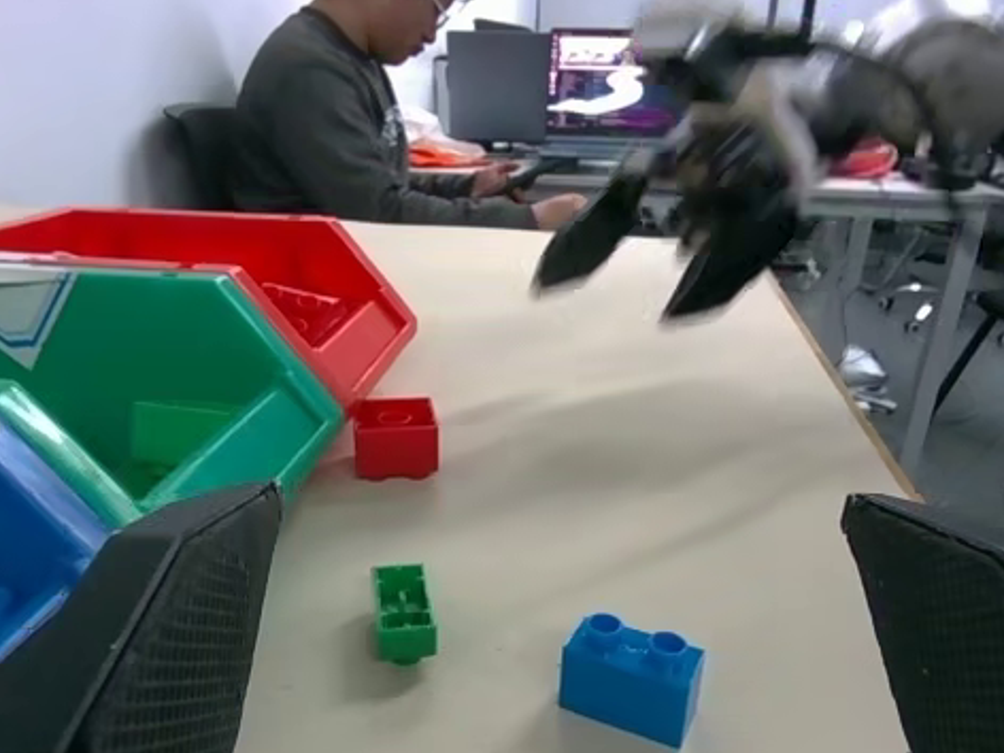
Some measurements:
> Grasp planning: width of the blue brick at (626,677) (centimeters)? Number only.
3.5
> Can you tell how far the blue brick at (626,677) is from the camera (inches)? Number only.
8.1
